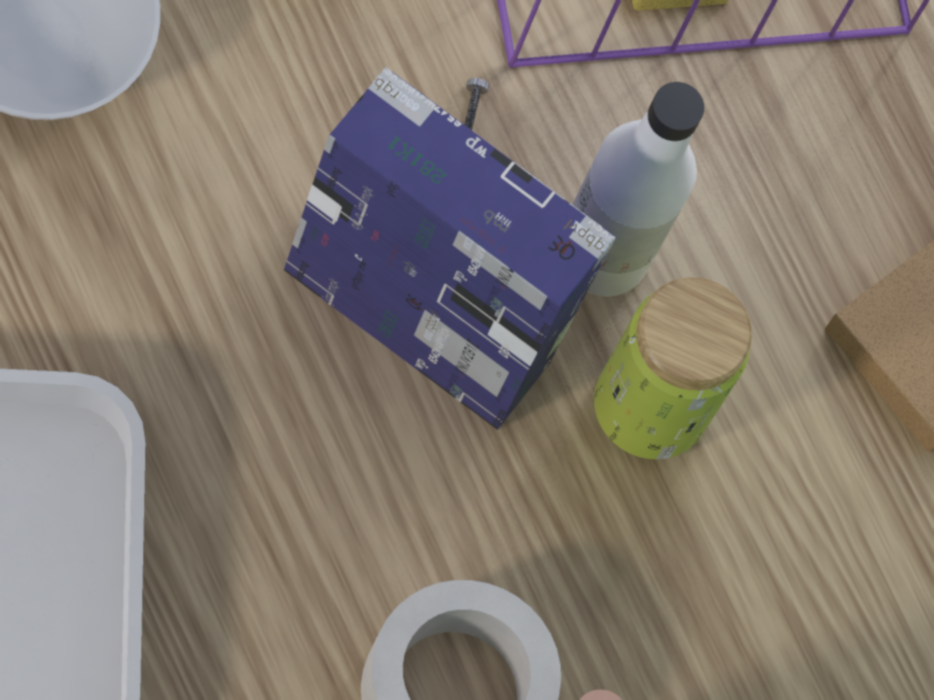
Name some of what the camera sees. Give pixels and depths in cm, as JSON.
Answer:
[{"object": "box", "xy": [444, 248], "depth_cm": 247.1}, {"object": "bolt", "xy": [476, 92], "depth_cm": 269.9}]

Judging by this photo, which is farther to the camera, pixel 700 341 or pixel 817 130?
pixel 817 130

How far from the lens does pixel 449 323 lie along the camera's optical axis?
8.369 feet

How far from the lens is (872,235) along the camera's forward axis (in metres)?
2.719

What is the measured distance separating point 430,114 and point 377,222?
0.256ft

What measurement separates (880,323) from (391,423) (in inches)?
12.19

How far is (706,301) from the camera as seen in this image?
2.536m

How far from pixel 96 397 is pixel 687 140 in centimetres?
38.5

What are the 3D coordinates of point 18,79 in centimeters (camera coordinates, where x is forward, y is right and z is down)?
(265.9, -27.5, -16.6)

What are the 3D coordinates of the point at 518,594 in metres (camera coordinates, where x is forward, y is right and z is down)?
(2.602, 0.031, 0.147)

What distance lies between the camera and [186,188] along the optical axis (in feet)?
8.717

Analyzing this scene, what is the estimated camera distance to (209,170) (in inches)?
104.85

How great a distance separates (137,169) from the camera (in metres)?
2.656

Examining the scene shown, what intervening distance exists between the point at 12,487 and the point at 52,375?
2.83 inches

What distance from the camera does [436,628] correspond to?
101.25 inches

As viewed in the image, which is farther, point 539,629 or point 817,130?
point 817,130

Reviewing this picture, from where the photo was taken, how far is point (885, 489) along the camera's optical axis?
266.2cm
